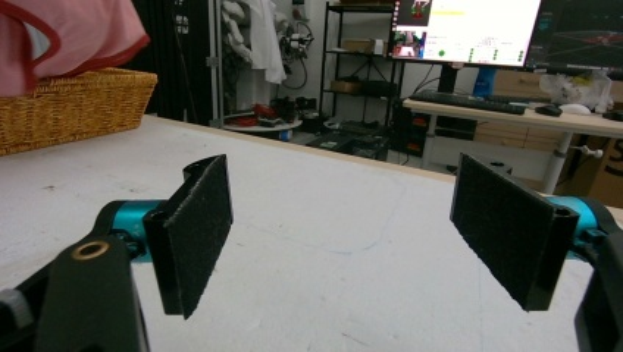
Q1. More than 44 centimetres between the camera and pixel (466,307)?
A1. No.

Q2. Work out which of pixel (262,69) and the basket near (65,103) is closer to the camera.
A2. The basket near (65,103).

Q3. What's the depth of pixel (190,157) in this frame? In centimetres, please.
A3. 40.4 centimetres.

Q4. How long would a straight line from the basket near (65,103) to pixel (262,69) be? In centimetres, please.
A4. 232.2 centimetres.

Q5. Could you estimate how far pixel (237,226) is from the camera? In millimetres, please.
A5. 252 millimetres.

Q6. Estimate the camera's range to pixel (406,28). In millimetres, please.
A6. 1525 millimetres.

